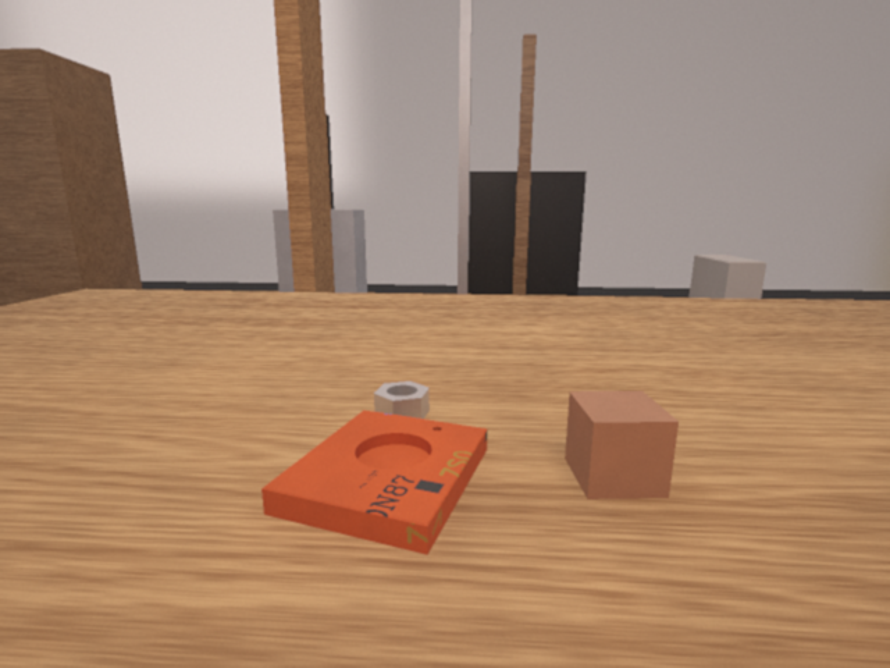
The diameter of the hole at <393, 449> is 3.1 cm.
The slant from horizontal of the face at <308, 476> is 0°.
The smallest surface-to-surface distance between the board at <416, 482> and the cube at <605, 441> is 3.4 cm.
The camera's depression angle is 14°.
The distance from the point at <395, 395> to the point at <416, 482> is 7.9 cm.
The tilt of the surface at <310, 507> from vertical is 1°.
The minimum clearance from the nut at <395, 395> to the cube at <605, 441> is 7.5 cm.
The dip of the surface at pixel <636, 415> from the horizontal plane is 1°.
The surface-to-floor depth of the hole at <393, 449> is 0.6 cm.
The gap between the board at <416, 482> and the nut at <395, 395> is 0.9 cm.
